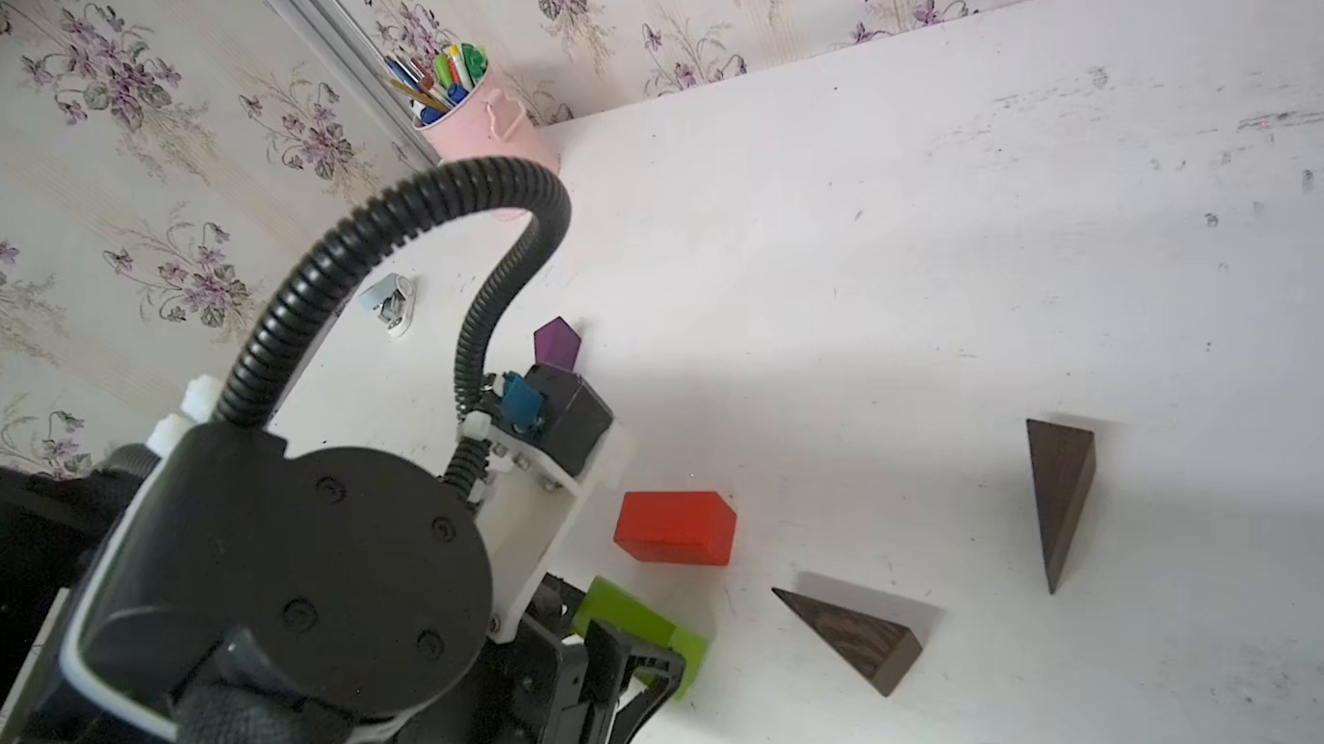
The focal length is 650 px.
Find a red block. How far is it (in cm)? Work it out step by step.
Pixel: (670, 525)
Edges: (618, 523), (734, 530)
Span in the image = √((734 − 618)² + (530 − 523)²) = 116 px
Actual span ≈ 6.4 cm
Distance = focal length × actual span / span in the image = 650 × 6.4 / 116 = 35.9 cm
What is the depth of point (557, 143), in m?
0.719
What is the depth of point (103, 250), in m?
0.641
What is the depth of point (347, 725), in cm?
12.4
